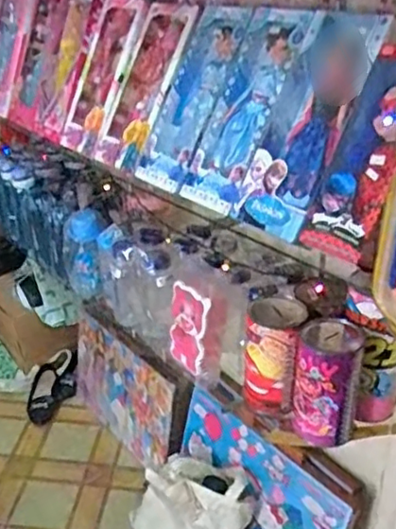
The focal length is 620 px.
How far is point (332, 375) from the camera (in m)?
1.030
